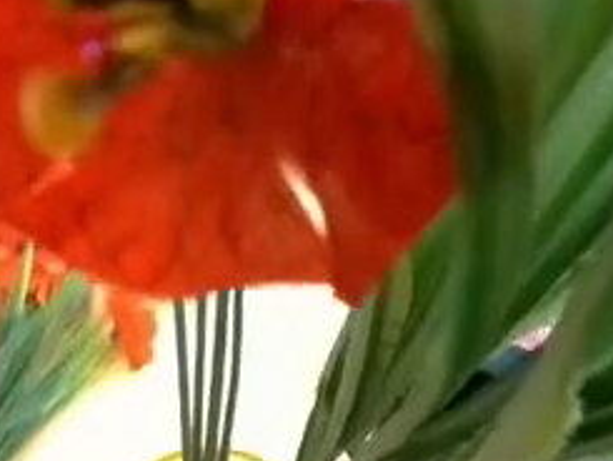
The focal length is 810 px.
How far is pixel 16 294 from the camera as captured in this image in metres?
0.343

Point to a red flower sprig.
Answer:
(96, 48)

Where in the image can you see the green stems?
(444,347)

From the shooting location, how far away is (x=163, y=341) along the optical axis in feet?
1.171

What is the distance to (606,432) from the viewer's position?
0.247 ft

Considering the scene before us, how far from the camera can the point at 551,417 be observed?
7.2 centimetres
